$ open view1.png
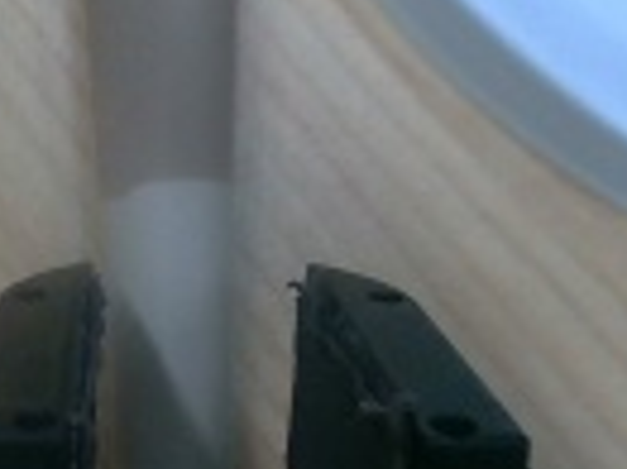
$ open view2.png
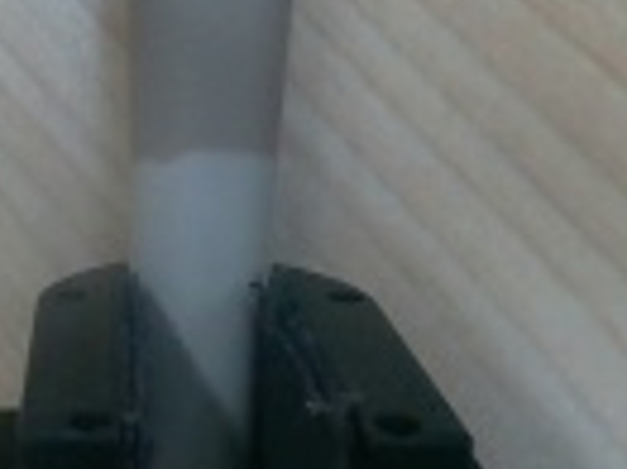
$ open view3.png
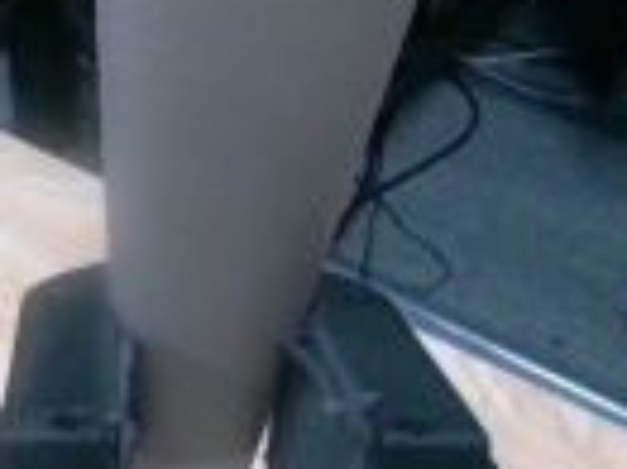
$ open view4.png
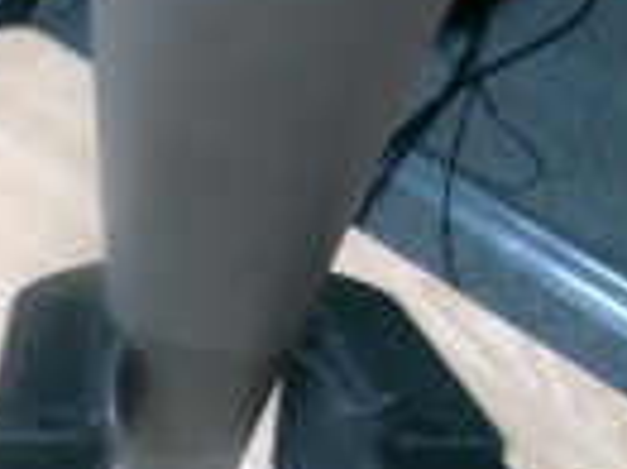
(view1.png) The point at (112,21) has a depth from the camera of 0.12m.
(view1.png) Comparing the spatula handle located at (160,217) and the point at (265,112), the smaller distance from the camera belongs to the spatula handle located at (160,217).
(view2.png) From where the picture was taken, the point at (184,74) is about 0.09m away.
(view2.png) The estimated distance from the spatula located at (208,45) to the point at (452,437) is 0.04m.
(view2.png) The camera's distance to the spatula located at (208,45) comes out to 0.09m.
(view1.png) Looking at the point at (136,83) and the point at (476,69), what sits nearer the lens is the point at (136,83).
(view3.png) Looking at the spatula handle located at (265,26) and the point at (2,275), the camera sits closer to the spatula handle located at (265,26).
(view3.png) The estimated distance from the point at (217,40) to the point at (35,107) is 1.63m.
